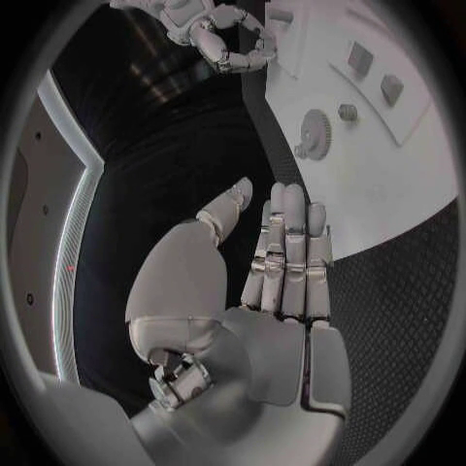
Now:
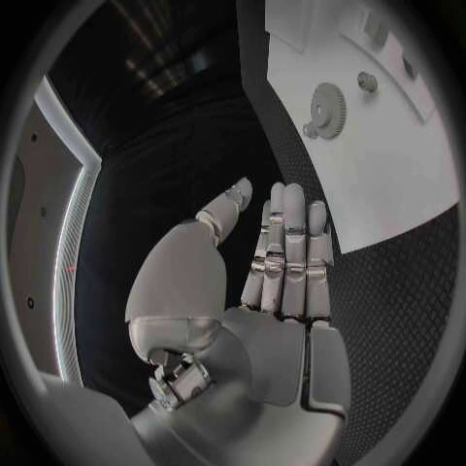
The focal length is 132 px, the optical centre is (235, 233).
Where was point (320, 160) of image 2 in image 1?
[309, 178]
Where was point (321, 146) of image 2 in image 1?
[310, 165]
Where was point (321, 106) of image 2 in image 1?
[310, 131]
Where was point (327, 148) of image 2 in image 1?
[315, 167]
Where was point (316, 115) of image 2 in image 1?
[305, 138]
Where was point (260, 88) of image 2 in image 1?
[259, 104]
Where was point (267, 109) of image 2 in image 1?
[265, 124]
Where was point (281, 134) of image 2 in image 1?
[276, 149]
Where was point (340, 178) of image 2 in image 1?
[325, 195]
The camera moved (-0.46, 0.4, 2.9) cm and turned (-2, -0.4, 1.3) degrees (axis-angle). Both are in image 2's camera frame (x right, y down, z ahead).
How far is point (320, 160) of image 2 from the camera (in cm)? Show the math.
In image 1: (309, 178)
Lens distortion: too large to triangulate
Depth by eye: about 17.2 cm
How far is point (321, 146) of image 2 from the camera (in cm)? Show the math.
In image 1: (310, 165)
Lens distortion: too large to triangulate
Depth by eye: about 16.0 cm
